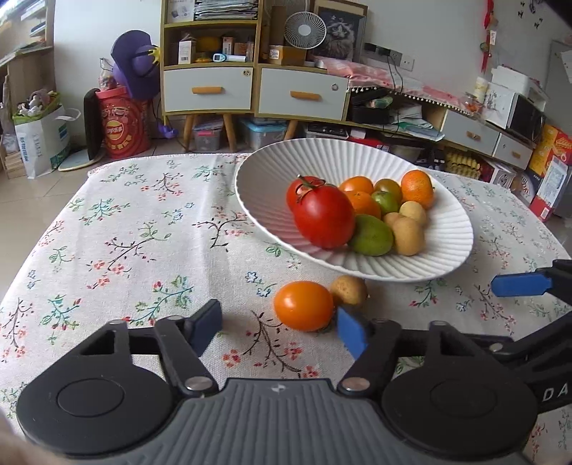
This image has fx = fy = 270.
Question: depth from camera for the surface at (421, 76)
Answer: 1094 millimeters

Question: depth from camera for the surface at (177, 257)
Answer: 191 millimeters

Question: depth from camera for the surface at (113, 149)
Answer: 1005 millimeters

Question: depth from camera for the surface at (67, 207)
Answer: 229 millimeters

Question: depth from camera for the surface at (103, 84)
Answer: 849 millimeters

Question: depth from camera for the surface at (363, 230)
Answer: 166 millimeters

